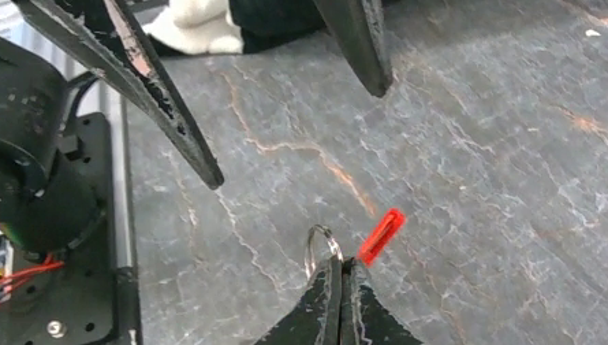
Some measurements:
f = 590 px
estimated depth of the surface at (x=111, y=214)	43.2 cm
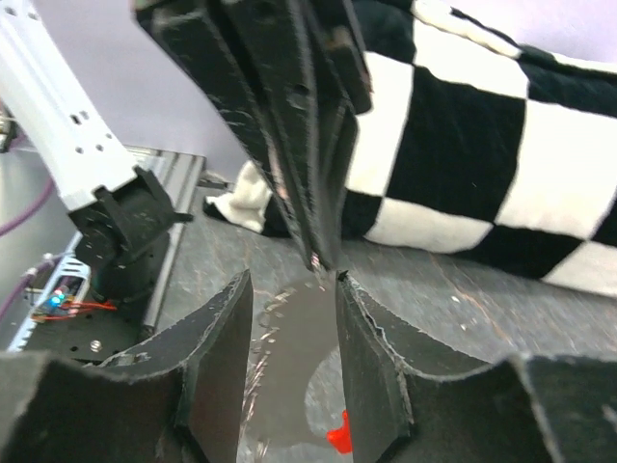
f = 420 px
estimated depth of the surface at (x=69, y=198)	36.3 cm
